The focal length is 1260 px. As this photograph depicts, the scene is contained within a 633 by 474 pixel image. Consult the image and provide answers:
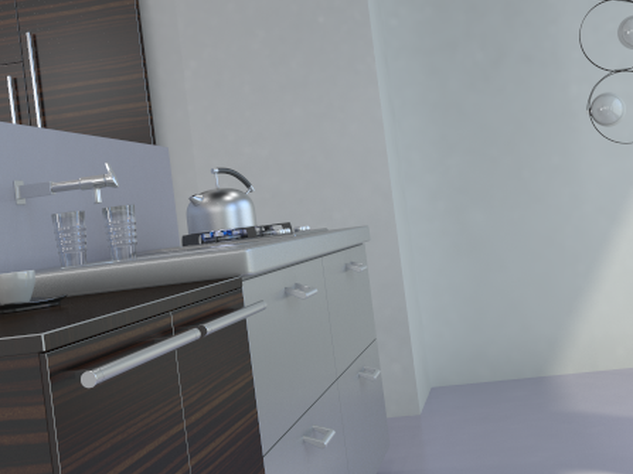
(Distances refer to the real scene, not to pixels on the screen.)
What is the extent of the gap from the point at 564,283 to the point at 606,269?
23 cm

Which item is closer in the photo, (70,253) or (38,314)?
(38,314)

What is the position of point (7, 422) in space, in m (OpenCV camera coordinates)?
(-0.36, 0.21, 1.44)

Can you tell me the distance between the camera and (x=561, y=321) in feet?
21.7

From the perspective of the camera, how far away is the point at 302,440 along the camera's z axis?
2952 mm

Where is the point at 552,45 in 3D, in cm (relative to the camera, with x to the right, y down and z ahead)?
(123, -100, 658)

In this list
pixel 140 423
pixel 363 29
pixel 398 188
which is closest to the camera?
pixel 140 423

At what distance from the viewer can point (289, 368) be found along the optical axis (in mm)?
2904

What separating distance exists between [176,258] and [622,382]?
4041 millimetres

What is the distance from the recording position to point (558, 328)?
6.62 m

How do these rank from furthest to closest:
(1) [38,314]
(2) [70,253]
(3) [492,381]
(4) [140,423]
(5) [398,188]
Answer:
1. (3) [492,381]
2. (5) [398,188]
3. (2) [70,253]
4. (1) [38,314]
5. (4) [140,423]

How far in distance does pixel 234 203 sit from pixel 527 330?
3.12 m

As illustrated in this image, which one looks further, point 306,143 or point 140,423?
point 306,143

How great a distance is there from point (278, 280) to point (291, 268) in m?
0.19

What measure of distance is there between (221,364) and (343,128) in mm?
3716

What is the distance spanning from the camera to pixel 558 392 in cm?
604

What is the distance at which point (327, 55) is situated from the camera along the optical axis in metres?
5.89

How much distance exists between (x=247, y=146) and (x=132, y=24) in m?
0.81

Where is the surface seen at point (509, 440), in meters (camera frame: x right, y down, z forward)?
(0.75, 0.80, 4.99)

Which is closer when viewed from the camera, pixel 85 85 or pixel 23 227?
pixel 23 227

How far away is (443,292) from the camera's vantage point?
6.70m

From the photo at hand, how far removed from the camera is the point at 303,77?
19.4 ft

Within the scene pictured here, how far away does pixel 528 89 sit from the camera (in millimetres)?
6605
